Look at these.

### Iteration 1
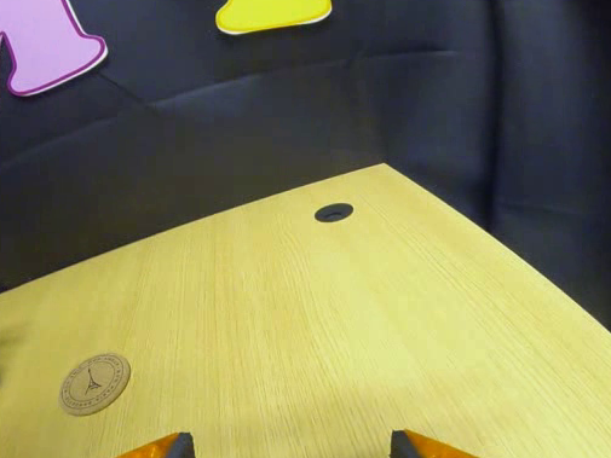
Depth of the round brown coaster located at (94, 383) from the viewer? 305 millimetres

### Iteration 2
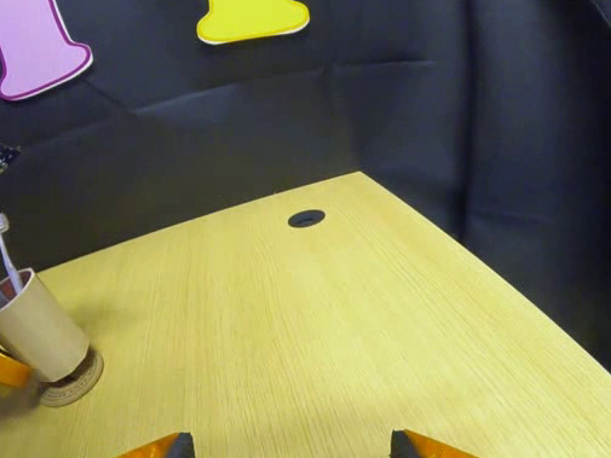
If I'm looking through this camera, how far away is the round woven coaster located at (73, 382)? 295 millimetres
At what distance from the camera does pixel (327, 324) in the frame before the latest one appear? 322 millimetres
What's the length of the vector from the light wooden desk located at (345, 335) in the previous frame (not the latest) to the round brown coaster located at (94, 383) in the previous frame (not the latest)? 244 millimetres
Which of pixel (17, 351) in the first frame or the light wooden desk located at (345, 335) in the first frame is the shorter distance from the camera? the light wooden desk located at (345, 335) in the first frame
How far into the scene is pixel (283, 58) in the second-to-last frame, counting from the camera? 503 millimetres
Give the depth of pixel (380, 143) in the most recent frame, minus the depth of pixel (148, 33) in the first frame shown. 200 millimetres
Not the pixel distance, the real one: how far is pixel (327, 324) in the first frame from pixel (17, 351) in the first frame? 402 millimetres
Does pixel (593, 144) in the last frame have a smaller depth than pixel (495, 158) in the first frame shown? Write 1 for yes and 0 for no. 1
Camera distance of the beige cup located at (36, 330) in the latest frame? 271 millimetres
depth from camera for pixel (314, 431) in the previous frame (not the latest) 224 millimetres
